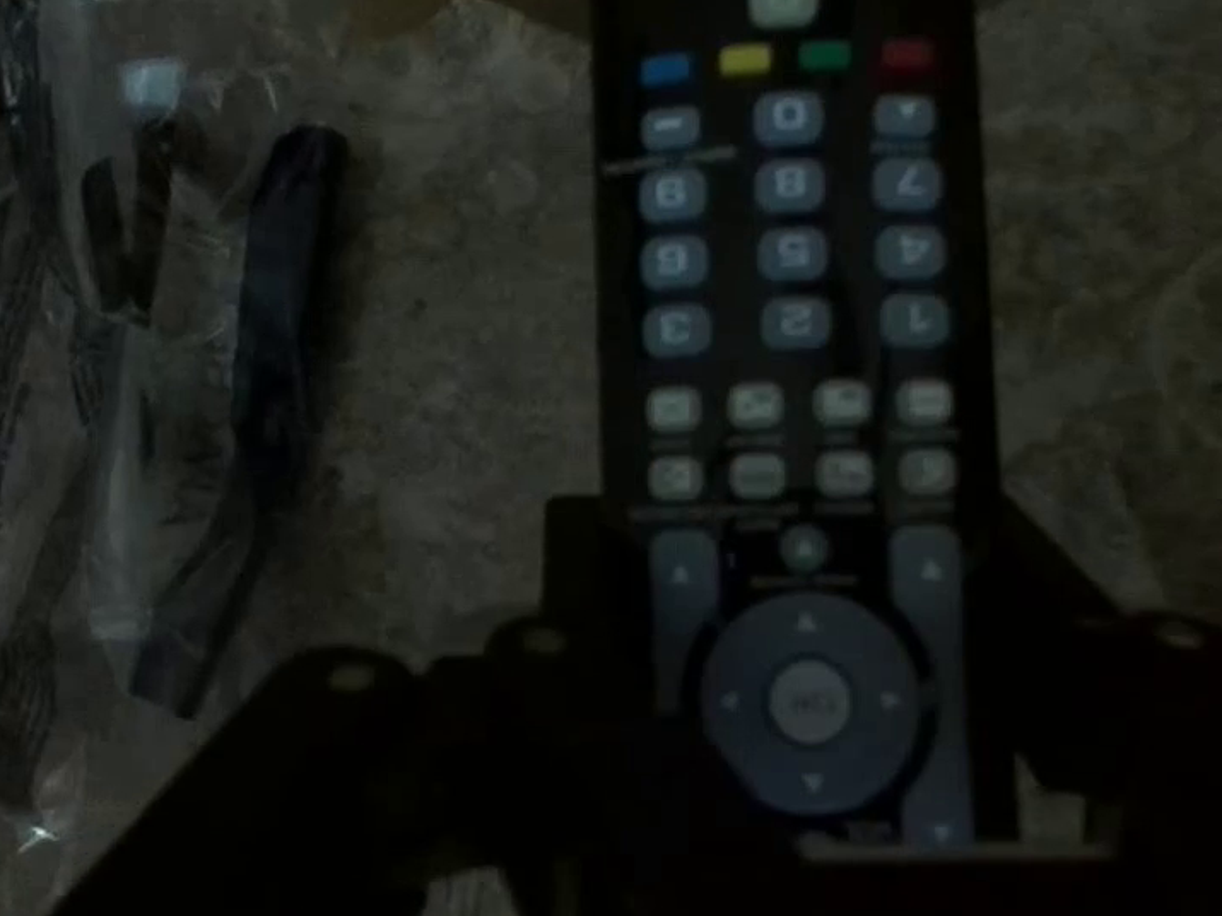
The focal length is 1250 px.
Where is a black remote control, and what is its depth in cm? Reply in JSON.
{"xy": [783, 46], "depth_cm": 15.0}
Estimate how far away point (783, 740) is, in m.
0.143
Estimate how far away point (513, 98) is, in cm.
25.7
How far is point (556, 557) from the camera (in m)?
0.147
